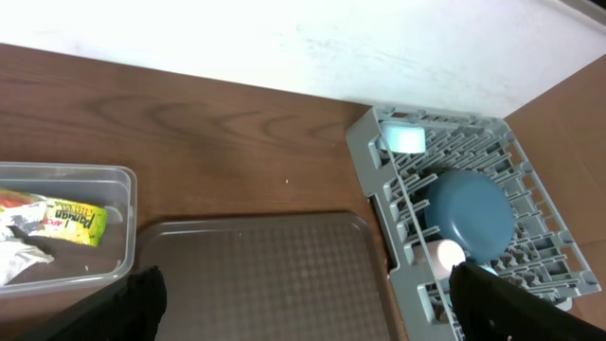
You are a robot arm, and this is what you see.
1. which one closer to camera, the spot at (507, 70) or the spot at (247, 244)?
spot at (247, 244)
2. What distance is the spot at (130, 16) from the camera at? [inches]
18.6
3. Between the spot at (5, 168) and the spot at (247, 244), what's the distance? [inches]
12.3
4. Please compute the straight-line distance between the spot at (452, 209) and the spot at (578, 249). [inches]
15.6
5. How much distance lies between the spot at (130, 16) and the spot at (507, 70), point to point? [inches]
31.9
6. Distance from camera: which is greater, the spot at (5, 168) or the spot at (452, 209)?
spot at (452, 209)
